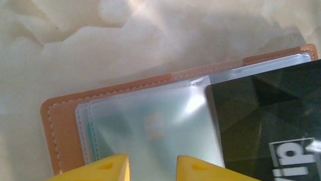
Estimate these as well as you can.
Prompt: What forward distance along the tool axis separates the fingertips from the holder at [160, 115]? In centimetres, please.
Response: 1.5 centimetres

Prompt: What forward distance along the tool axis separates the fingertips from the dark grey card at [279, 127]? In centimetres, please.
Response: 0.7 centimetres

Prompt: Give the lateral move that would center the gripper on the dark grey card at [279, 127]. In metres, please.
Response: Right 0.051 metres

